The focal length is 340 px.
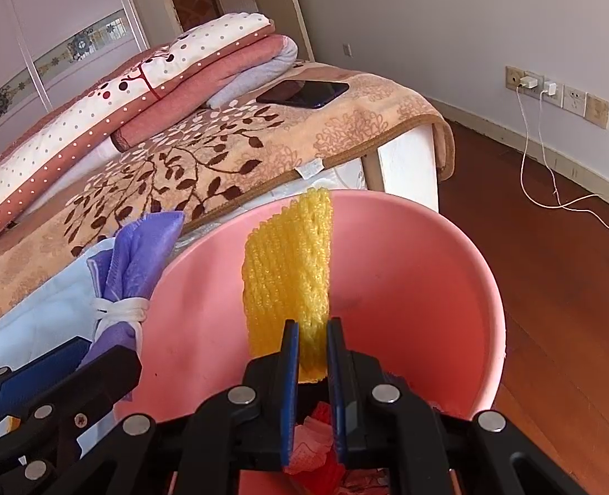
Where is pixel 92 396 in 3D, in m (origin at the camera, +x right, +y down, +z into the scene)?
(-0.071, 0.050, 0.091)

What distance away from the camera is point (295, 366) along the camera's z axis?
94 mm

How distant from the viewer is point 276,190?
0.423m

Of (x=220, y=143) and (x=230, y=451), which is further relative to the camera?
(x=220, y=143)

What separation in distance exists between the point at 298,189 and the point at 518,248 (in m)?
0.665

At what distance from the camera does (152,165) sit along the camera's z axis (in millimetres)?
454

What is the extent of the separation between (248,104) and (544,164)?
103.8 centimetres

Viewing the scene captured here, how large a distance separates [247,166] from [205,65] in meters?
0.278

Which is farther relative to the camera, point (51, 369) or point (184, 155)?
point (184, 155)

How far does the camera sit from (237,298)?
0.280 metres

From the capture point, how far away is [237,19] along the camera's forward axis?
1.657 ft

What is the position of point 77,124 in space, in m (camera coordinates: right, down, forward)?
(-0.405, -0.216, 0.482)

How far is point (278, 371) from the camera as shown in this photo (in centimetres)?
9.1

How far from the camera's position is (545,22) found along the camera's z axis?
0.685 metres

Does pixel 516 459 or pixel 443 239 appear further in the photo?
pixel 443 239

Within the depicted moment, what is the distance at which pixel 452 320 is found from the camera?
0.190 m

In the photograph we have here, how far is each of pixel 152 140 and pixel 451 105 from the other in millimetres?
1292
